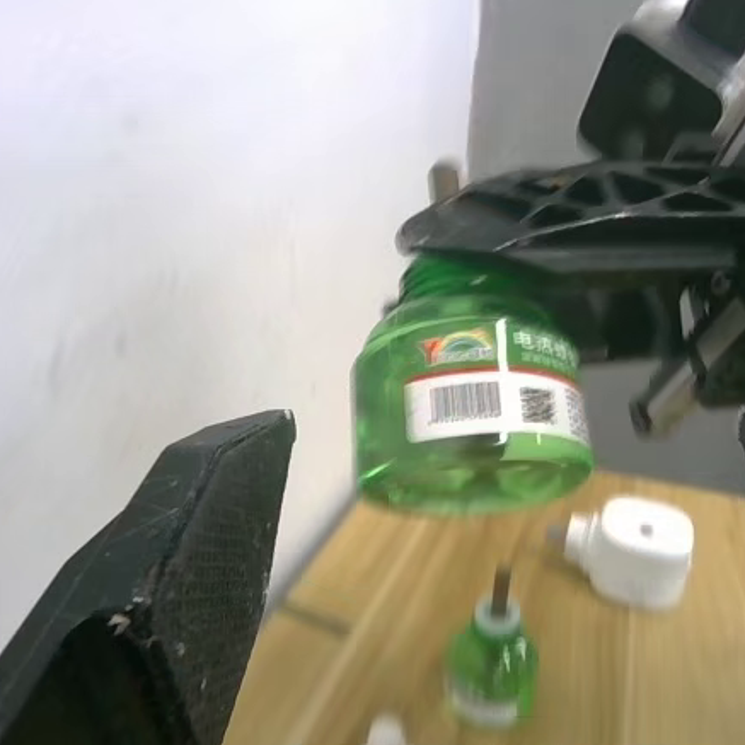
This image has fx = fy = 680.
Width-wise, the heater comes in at 6cm.
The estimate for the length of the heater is 9cm.
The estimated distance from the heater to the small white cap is 17cm.
